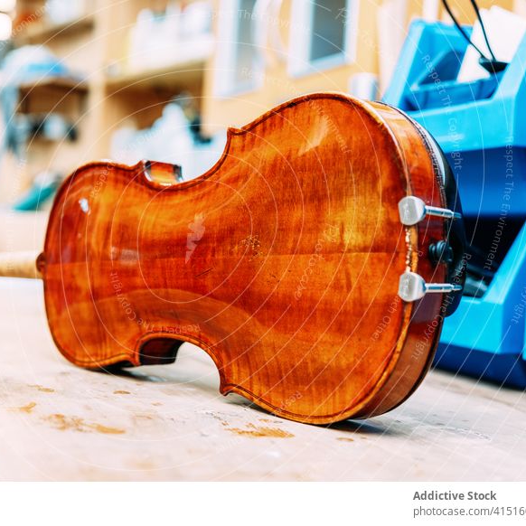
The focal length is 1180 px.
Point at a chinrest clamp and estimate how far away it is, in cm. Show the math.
Location: (421, 211)
Endpoints: (398, 209), (460, 215)
Size in pixels = √((460 − 398)² + (215 − 209)²) = 62 px
Actual size ≈ 4.2 cm
Depth = focal length × actual size / size in pixels = 1180 × 4.2 / 62 = 79.9 cm
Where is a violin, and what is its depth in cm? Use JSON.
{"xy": [255, 260], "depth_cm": 87.0}
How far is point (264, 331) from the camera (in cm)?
86.2
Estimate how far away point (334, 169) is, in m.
0.83
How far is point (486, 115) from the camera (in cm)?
103.2
